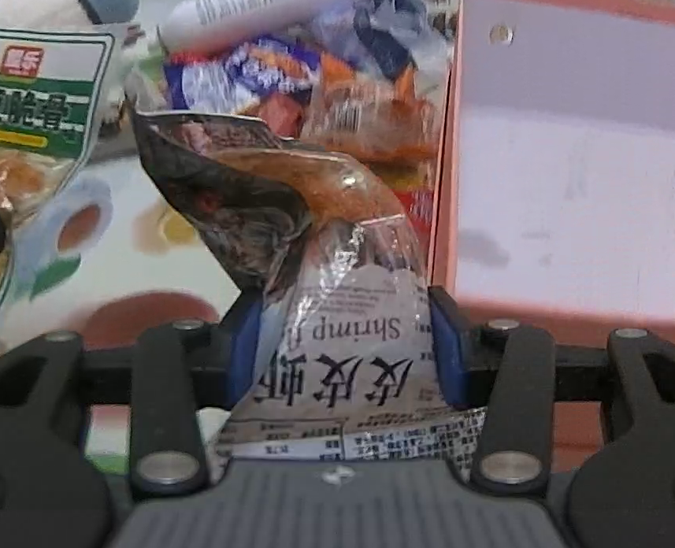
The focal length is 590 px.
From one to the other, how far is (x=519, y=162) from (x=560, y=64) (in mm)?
100

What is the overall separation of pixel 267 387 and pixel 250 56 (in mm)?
427

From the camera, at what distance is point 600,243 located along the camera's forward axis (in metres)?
0.365

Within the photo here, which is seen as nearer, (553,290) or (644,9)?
(553,290)

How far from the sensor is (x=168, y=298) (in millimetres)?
335

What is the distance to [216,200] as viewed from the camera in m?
0.137

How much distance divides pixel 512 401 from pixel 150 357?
0.052 metres

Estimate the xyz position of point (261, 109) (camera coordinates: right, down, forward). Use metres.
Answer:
(-0.058, -0.125, 0.430)

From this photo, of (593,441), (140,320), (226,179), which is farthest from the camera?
(140,320)

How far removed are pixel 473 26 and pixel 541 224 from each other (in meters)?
0.177

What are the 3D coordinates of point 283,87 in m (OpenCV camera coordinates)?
(-0.044, -0.152, 0.459)

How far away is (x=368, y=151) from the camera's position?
1.298 feet

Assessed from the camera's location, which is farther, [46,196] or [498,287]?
[498,287]

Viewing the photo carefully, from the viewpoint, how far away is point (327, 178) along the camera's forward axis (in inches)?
5.11

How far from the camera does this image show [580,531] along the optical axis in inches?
1.98

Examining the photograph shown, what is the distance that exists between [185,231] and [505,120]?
0.278 m

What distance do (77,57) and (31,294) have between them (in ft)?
0.576

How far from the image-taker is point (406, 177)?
0.413 metres

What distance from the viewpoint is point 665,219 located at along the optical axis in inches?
14.88

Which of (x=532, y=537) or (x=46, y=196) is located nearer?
(x=532, y=537)

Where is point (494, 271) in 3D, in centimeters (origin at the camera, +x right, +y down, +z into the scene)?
(9.6, 0.0, 35.2)

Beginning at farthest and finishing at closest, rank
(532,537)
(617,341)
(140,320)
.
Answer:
1. (140,320)
2. (617,341)
3. (532,537)

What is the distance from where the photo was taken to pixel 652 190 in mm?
400
